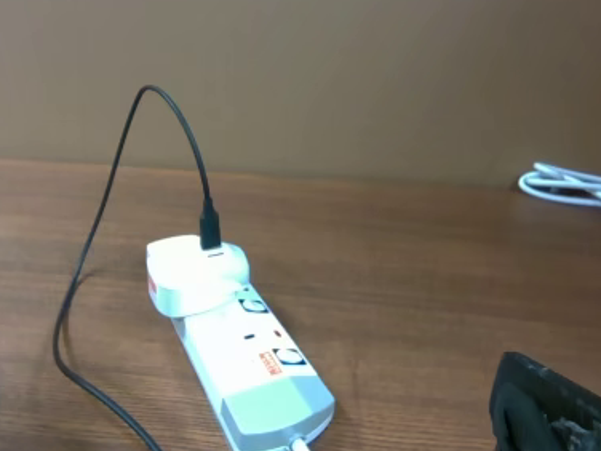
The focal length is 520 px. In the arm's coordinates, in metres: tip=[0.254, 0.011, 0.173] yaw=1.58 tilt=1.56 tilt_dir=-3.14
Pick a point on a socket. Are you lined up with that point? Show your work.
Socket: pixel (248, 363)
Spot straight below the gripper: below the image
Gap right in the image ~ 0.011 m
Gap up in the image ~ 0.170 m
Image right, in the arm's axes = (cos(yaw), sin(yaw)) = (cos(1.58), sin(1.58)) = (-0.009, 1.000)
Image up, in the arm's axes = (-sin(yaw), cos(yaw)) = (-1.000, -0.009)
Move = gap right * image right + gap up * image up = 0.011 * (-0.009, 1.000) + 0.170 * (-1.000, -0.009) = (-0.170, 0.009) m
New position = tip + move = (0.254, 0.011) + (-0.170, 0.009) = (0.084, 0.020) m
Distance to move = sqrt((-0.170)**2 + 0.009**2) = 0.170 m
Lined up (within 0.02 m)? 0.170 >= 0.02, so no
